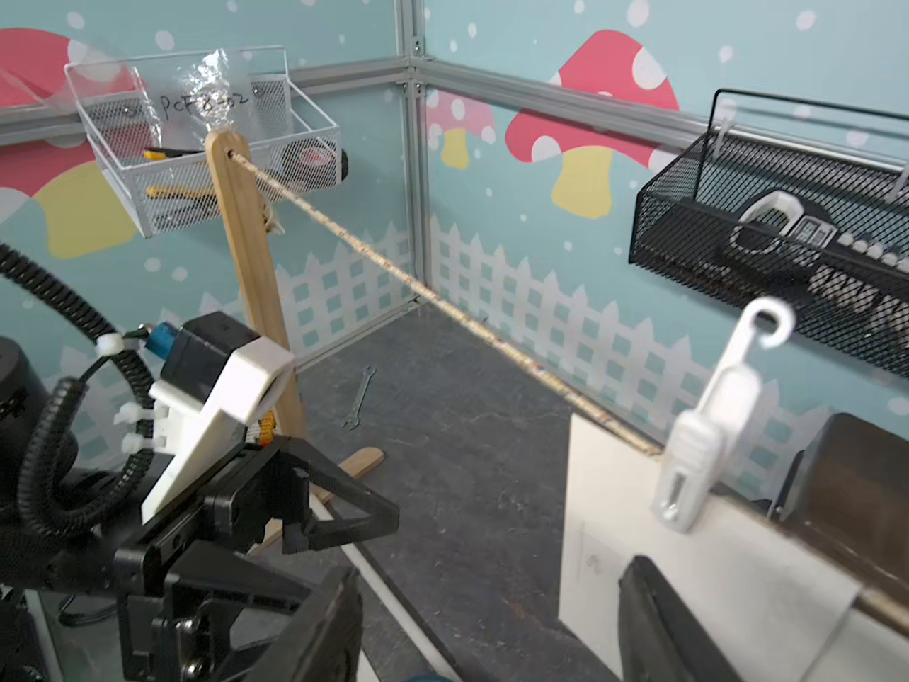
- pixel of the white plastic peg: (719, 413)
